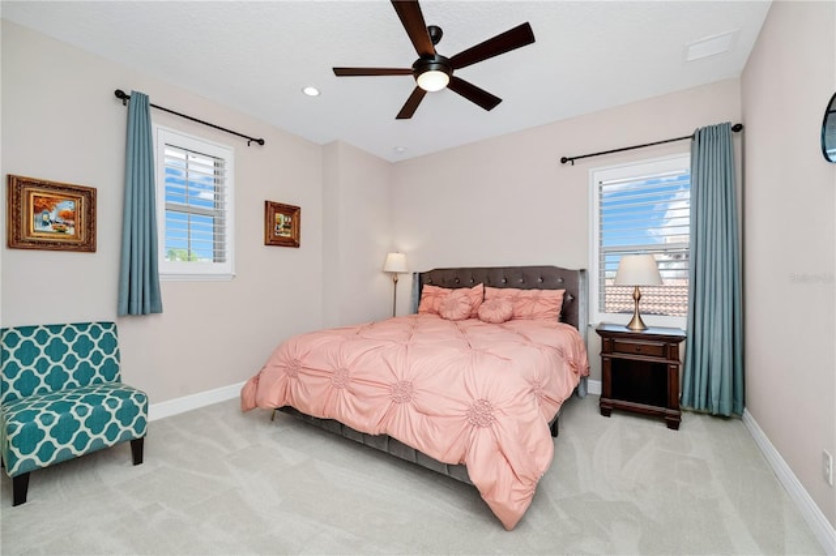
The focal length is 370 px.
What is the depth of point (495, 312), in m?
3.597
